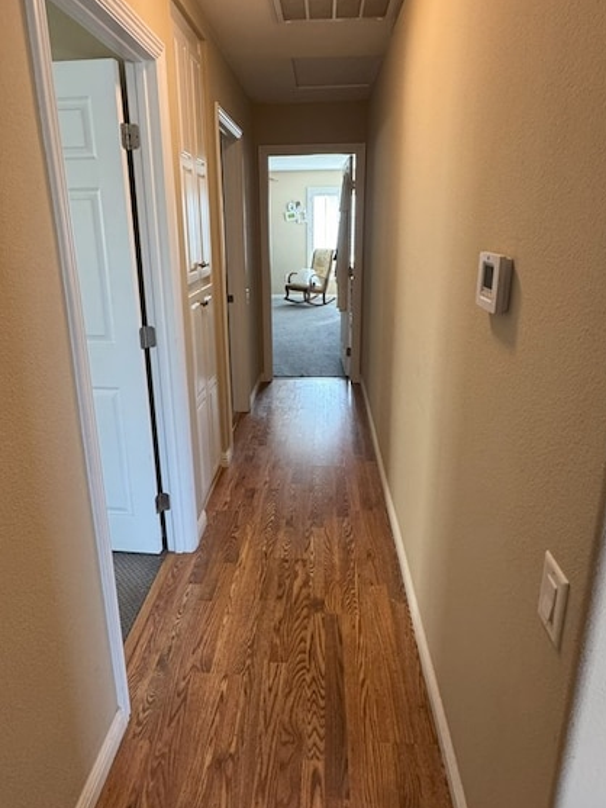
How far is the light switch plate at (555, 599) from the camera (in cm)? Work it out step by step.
Opposite edges: (549, 551), (558, 648)
Physical size ≈ 14.9 cm
Size in pixels = √((558 − 549)² + (648 − 551)²) = 97 px
Focal length ≈ 500 px
Depth = focal length × physical size ÷ size in pixels = 500 × 14.9 ÷ 97 = 76.8 cm
